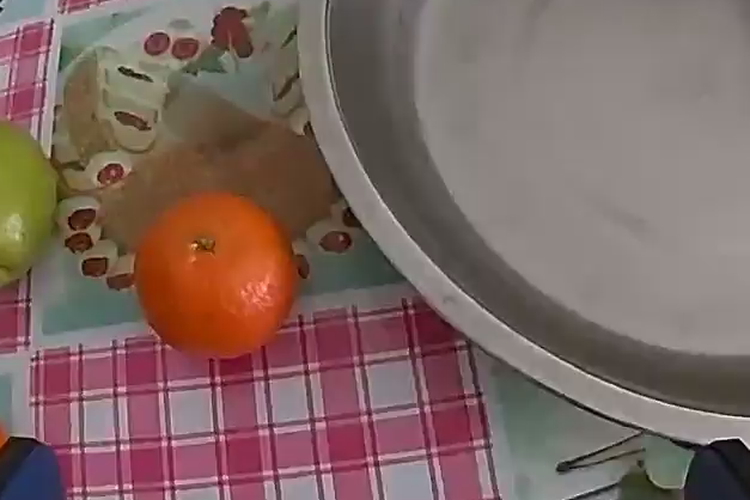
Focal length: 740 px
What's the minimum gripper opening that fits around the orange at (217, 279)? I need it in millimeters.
38 millimeters

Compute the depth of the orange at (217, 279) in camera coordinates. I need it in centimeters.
16.1 centimeters

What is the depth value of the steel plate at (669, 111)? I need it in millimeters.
206 millimeters

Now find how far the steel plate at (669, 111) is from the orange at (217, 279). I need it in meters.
0.140 meters

